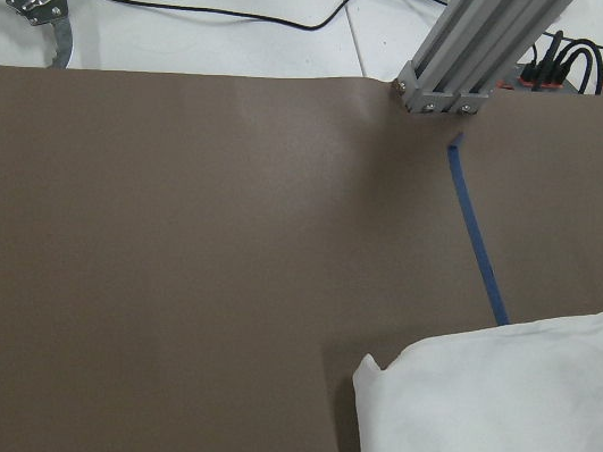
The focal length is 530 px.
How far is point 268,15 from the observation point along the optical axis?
1.839 feet

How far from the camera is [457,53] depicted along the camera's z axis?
354mm

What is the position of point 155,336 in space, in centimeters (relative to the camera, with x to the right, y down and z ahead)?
(-7.9, 6.0, 28.8)

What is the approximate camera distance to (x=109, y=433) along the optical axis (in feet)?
0.860

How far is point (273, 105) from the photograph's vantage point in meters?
0.377

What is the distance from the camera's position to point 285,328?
310 mm

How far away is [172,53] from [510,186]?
326mm

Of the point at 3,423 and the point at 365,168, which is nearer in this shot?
the point at 3,423

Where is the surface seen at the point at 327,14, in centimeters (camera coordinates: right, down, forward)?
(2.9, -23.1, 58.5)

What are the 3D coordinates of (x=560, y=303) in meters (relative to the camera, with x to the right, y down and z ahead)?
(0.188, 0.056, 0.374)

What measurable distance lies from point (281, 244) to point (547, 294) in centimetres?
20.0

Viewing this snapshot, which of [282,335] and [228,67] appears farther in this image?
[228,67]

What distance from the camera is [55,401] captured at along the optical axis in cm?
26.2

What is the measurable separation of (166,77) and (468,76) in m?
0.211

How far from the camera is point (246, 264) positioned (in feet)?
1.052

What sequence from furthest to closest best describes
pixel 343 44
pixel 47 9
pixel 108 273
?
pixel 343 44 > pixel 47 9 > pixel 108 273

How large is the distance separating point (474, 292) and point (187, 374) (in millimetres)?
198

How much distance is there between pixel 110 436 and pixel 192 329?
0.218 ft

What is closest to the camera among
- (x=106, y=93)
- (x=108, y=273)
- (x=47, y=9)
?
(x=108, y=273)

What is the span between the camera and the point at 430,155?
0.397m

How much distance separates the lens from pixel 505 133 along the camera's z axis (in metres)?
0.430

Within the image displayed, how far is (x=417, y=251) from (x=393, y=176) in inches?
2.31

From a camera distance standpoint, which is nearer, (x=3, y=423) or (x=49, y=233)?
(x=3, y=423)
